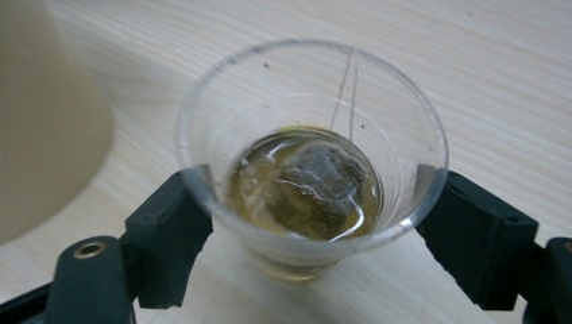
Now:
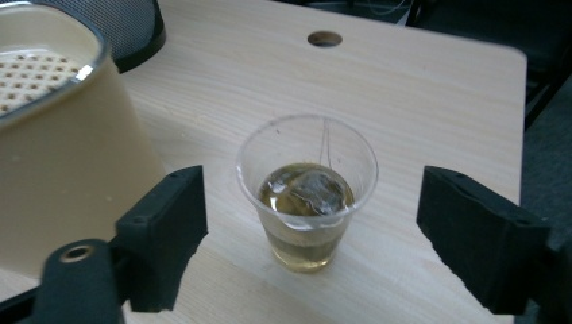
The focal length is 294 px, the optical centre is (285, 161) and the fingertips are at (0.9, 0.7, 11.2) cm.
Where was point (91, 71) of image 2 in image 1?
out of view
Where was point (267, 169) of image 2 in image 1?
[246, 130]
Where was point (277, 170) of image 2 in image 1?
[262, 135]
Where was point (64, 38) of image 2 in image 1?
out of view
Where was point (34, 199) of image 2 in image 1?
out of view
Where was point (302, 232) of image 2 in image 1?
[293, 256]
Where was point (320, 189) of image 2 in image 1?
[328, 173]
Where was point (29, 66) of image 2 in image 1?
out of view
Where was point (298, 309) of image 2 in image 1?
out of view
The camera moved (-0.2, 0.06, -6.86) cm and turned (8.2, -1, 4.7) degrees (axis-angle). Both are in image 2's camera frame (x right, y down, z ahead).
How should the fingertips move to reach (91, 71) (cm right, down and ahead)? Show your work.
Same point in image 1: out of view, so can't triangulate
Depth ≈ 14.8 cm
Right of the camera = (x − centre x) × depth ÷ focal length = (91 − 285) × 14.8 ÷ 294 = -9.8 cm
Down from the camera = (y − centre y) × depth ÷ focal length = (71 − 161) × 14.8 ÷ 294 = -4.5 cm
Offset = (right, down, depth) − fingertips = (-9.8, -4.5, 14.8) − (0.9, 0.7, 11.2) = (-10.7, -5.2, 3.6) cm
If I closed now, would that point be between the fingertips? no
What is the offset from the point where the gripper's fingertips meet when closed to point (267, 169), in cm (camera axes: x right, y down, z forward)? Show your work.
Same point in image 1: (246, 130)
Lens distortion: small
Corrected for the turn = (246, 130) rotated by (-8.2, 1, -4.7) degrees = (251, 175)
Disparity in x = 251 − 267 = -16 px
Pixels from centre = 251 − 285 = -34 px
Depth = (focal length × move right − pixels from centre × move ahead) ÷ disparity = (294 × (-0.2) − (-34) × (-6.86)) ÷ (-16) = (-58.8 − 233.24) ÷ (-16) = -292.04 ÷ (-16) = 18.3 cm
Right of the camera = (x − centre x) × depth ÷ focal length = (267 − 285) × 18.3 ÷ 294 = -1.1 cm
Down from the camera = (y − centre y) × depth ÷ focal length = (169 − 161) × 18.3 ÷ 294 = 0.5 cm
Offset = (right, down, depth) − fingertips = (-1.1, 0.5, 18.3) − (0.9, 0.7, 11.2) = (-2.0, -0.2, 7.1) cm
If I closed now, would that point be between the fingertips? no
